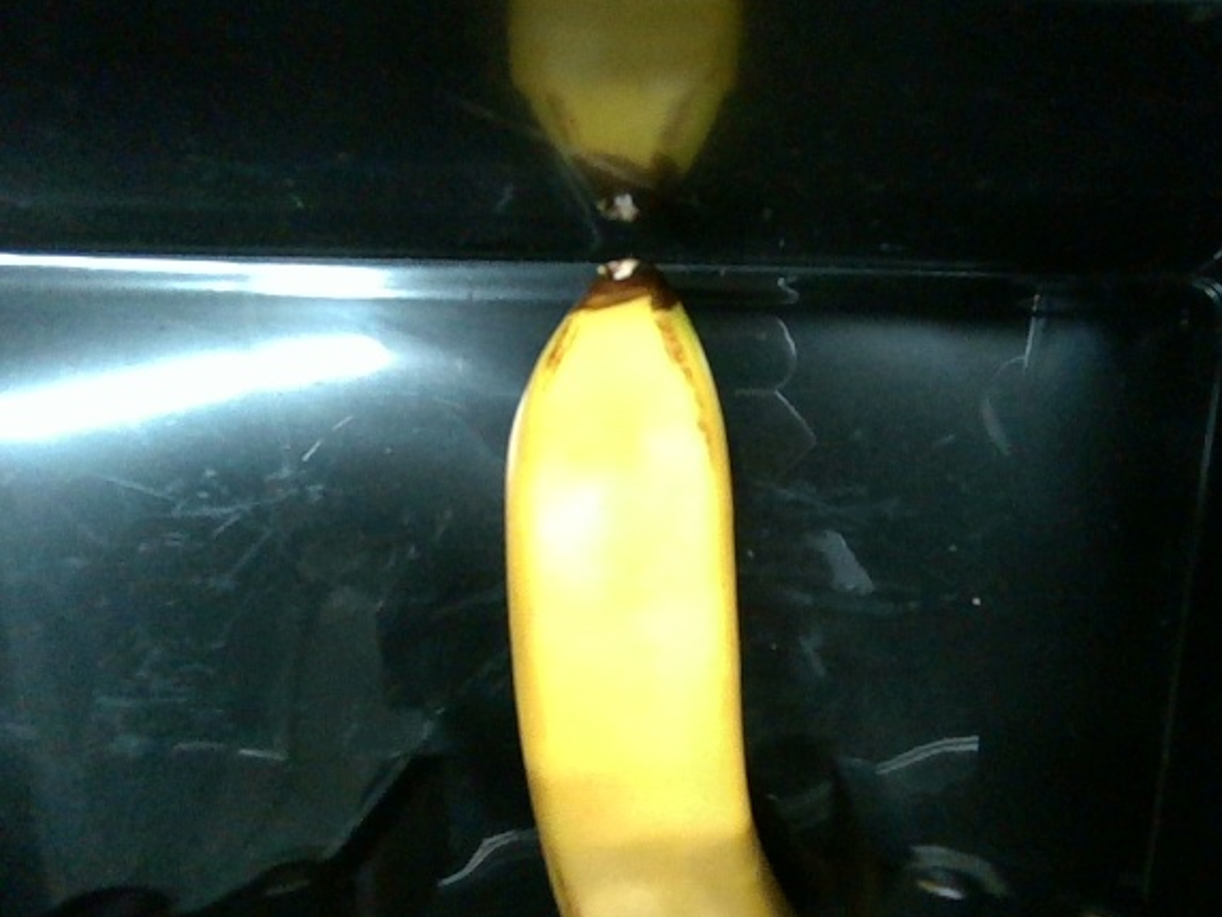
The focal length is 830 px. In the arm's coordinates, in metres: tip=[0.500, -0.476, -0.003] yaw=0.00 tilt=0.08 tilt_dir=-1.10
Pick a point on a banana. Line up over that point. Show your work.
Banana: at (676, 913)
Where the gripper would land: (638, 818)
Offset right in the picture ≈ 0.007 m
Offset up in the picture ≈ 0.008 m, ignoring height (the point only appears below the landing spot because of the viewpoint)
Picture right, in the arm's axes = (cos(yaw), sin(yaw)) = (cos(0.00), sin(0.00)) = (1.000, 0.000)
Picture up, in the arm's axes = (-sin(yaw), cos(yaw)) = (0.000, 1.000)
Move = offset right × picture right + offset up × picture up = 0.007 × (1.000, 0.000) + 0.008 × (0.000, 1.000) = (0.007, 0.008) m
Goal = tip + move = (0.500, -0.476) + (0.007, 0.008) = (0.507, -0.468) m
Distance to move = √(0.007² + 0.008²) = 0.011 m
Lined up to begin with (within 0.02 m)? 0.011 < 0.02, so yes
